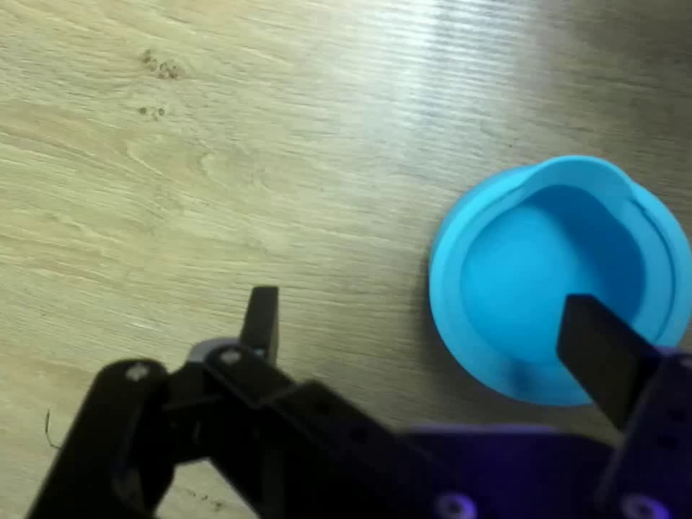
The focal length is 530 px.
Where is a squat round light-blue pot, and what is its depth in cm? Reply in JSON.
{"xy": [556, 231], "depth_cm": 28.2}
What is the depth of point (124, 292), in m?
0.343
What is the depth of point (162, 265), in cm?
33.3
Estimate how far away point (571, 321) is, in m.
0.153
